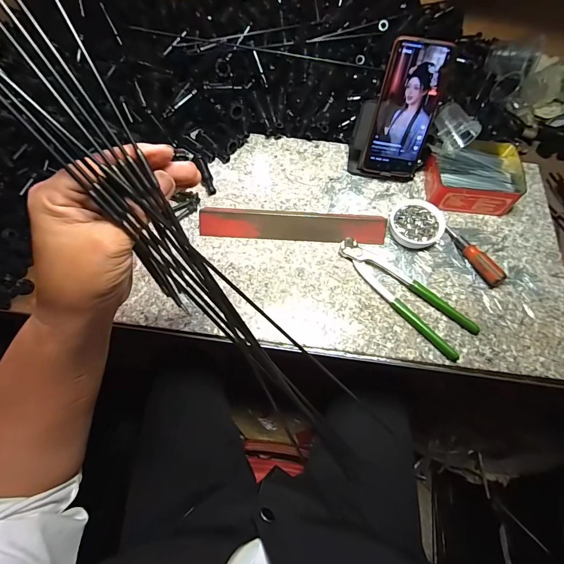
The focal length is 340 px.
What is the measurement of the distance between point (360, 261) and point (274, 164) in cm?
21.8

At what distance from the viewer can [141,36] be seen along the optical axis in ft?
1.861

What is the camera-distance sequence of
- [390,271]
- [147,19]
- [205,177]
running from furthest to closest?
[147,19]
[205,177]
[390,271]

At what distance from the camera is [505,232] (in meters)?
0.500

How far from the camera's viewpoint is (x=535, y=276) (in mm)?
471

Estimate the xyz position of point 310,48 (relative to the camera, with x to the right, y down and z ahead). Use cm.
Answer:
(4.4, -36.6, 53.2)

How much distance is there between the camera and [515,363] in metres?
0.413

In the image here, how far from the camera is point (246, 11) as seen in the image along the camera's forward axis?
54.6 cm

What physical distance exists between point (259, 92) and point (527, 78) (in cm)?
45.7

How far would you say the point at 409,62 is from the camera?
430 mm

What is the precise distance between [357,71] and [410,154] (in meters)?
0.158

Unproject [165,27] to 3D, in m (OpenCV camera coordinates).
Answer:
(-0.201, -0.439, 0.586)

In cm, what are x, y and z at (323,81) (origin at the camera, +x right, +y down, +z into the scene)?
(6.5, -31.0, 52.7)

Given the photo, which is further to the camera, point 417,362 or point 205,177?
point 205,177

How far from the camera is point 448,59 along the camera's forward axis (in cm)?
42.3

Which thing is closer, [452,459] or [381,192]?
[381,192]

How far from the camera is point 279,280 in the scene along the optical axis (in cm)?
45.9

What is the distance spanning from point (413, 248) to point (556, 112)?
16.70 inches

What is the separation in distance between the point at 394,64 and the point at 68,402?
19.97 inches

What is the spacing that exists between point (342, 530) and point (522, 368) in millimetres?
285

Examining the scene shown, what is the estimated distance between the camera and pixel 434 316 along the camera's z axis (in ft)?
1.439

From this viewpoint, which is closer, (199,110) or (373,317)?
(373,317)

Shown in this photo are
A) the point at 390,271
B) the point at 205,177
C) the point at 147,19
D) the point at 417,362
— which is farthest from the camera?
the point at 147,19
